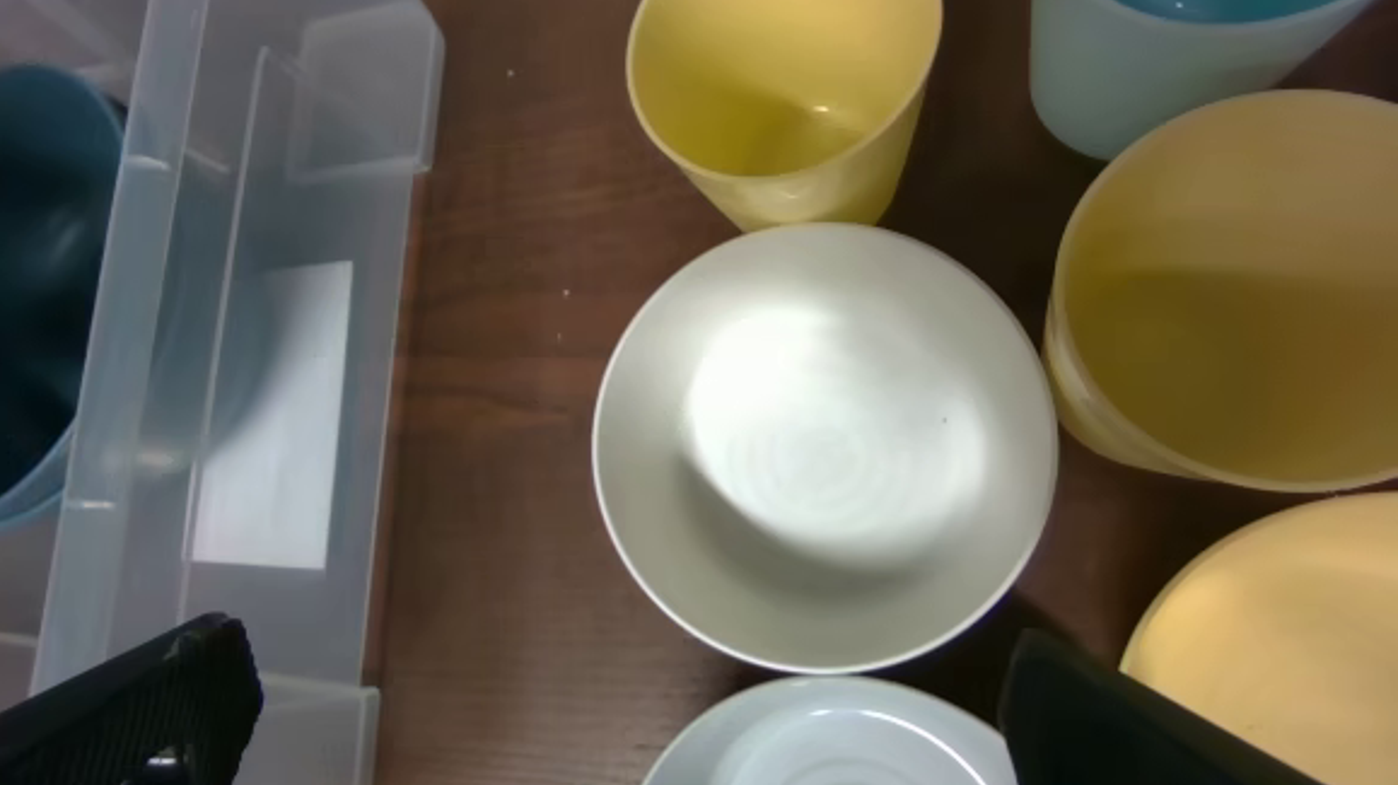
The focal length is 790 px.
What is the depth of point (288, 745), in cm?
29.3
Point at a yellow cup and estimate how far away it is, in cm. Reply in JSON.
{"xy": [778, 56], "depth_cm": 24.1}
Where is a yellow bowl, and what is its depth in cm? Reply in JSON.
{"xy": [1266, 634], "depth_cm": 20.1}
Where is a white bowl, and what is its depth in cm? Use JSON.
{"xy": [826, 416], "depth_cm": 24.8}
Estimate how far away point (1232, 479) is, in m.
0.143
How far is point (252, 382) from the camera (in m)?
0.328
